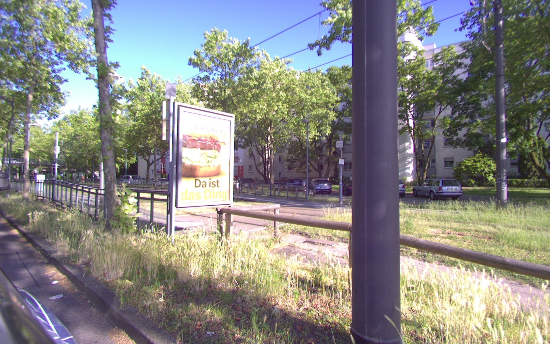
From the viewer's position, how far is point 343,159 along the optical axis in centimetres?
4366

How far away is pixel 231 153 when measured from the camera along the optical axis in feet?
20.4

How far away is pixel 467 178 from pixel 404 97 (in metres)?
42.2

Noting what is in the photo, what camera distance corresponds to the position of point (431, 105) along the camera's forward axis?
28.8 m

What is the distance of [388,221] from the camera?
328 inches

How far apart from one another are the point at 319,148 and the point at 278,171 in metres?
9.68

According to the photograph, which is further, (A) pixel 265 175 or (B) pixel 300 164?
(B) pixel 300 164

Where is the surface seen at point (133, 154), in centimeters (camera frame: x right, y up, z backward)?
(-2651, 314, -5512)

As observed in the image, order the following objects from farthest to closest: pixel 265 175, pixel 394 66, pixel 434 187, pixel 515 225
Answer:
pixel 265 175
pixel 434 187
pixel 515 225
pixel 394 66

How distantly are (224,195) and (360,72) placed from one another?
4.49 meters

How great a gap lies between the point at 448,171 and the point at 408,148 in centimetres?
632

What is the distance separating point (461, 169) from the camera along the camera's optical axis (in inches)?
1292

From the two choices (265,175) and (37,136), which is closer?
(265,175)

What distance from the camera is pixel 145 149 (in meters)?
50.8

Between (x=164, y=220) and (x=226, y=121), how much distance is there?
4.53 metres

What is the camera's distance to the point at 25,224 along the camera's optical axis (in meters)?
8.07

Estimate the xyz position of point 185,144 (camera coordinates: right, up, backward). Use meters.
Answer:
(-1.62, 0.50, -5.43)

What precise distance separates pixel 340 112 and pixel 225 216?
3268cm

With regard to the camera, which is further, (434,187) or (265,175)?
(265,175)

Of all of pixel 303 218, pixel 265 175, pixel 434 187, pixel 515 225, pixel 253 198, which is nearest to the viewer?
pixel 515 225

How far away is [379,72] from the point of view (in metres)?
1.94

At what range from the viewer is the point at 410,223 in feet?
25.1

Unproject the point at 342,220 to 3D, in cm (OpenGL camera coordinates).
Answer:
(222, -148, -883)
